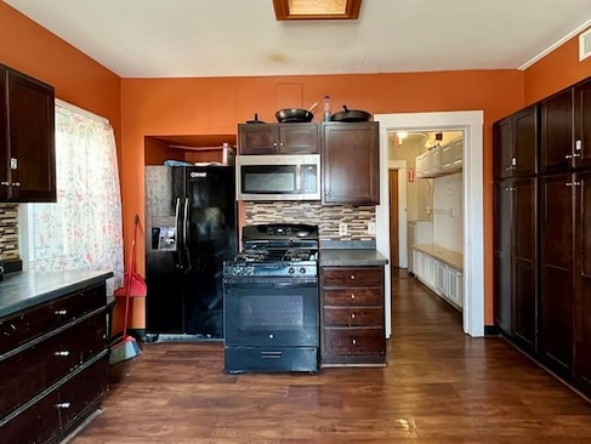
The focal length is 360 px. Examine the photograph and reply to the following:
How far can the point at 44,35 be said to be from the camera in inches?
104

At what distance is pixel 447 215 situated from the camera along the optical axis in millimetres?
5272

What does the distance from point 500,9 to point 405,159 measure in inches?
193

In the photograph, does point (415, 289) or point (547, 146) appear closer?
point (547, 146)

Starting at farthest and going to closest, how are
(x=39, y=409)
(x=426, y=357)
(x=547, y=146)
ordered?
(x=426, y=357) > (x=547, y=146) > (x=39, y=409)

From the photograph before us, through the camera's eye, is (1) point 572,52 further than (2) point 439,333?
No

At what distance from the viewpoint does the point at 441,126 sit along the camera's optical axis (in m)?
3.39

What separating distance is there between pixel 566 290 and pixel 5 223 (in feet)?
12.4

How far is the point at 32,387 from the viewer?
1.84m

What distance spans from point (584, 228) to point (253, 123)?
2635 mm

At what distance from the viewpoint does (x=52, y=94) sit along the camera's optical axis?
236 centimetres

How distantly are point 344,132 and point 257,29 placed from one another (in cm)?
108

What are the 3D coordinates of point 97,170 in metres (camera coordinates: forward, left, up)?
(3.15, 1.69, 0.45)

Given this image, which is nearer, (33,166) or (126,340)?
(33,166)

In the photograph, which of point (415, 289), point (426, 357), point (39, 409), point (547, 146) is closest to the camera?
point (39, 409)

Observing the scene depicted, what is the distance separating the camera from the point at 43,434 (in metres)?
1.92

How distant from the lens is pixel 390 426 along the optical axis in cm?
215

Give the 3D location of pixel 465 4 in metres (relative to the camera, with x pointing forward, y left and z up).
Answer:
(2.22, -1.11, 1.43)

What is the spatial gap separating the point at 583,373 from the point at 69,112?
4.11m

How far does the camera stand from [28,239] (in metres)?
2.51

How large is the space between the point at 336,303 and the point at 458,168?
248cm

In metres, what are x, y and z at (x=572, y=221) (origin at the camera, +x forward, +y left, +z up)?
(2.29, -1.86, 0.01)

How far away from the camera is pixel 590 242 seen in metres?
2.15
